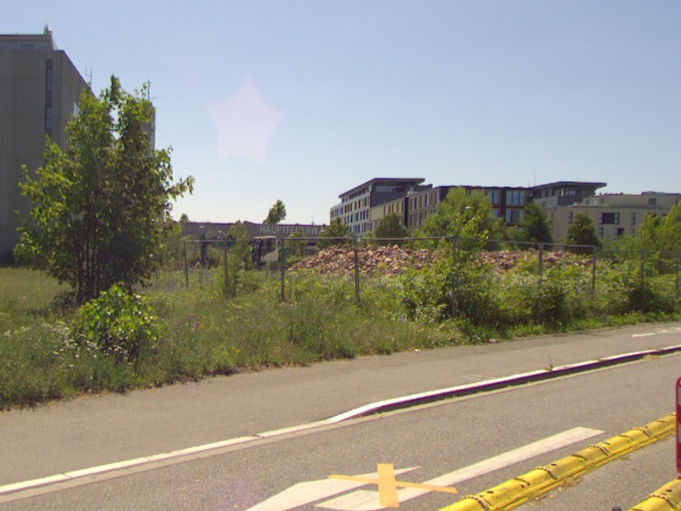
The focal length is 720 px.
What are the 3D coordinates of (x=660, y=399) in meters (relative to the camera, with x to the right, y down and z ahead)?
(3.60, 1.61, 9.31)

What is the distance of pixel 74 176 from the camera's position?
16.0 meters

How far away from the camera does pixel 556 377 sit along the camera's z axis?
1077 centimetres

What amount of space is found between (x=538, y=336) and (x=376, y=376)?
7.02 metres

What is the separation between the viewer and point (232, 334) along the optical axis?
34.0 feet

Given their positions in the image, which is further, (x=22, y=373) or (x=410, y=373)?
(x=410, y=373)

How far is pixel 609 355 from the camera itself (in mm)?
13109

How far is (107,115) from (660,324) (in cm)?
1488

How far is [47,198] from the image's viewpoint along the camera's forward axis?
15743 mm

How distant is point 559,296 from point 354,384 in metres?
10.9

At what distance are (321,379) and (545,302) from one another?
9.98 m

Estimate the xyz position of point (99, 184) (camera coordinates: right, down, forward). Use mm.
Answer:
(-5878, -1686, 16938)

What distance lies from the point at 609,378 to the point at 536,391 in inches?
79.3

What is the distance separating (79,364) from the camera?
25.3 ft

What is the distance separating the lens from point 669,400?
929cm

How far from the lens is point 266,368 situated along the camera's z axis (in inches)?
384

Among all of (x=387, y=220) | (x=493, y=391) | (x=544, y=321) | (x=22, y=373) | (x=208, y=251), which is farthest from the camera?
(x=387, y=220)

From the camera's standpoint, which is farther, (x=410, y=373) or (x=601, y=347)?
(x=601, y=347)

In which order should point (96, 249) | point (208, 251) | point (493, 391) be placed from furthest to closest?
1. point (208, 251)
2. point (96, 249)
3. point (493, 391)

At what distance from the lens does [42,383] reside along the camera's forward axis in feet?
22.8

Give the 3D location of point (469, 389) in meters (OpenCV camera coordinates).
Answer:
(1.50, 1.56, 9.22)

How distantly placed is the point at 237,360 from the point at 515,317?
8889 mm

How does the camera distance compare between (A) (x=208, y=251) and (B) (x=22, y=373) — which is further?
(A) (x=208, y=251)
